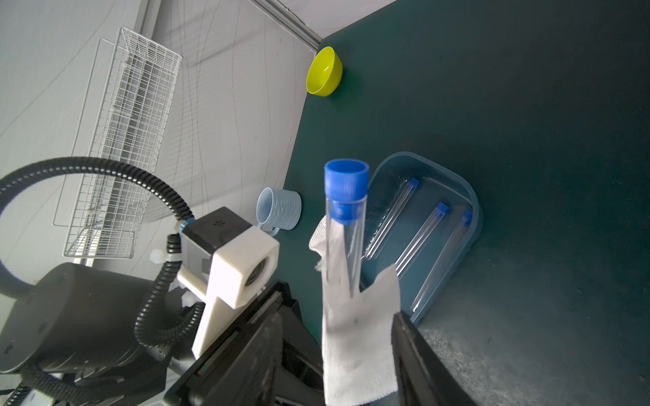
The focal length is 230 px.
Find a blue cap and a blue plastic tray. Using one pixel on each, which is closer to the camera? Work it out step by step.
Blue cap: pixel (346, 172), depth ≈ 7.9 cm
Blue plastic tray: pixel (443, 186), depth ≈ 34.2 cm
Comparison: 7.9 < 34.2
Answer: blue cap
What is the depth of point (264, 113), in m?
0.666
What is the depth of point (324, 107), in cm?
63.0
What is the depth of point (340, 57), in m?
0.629
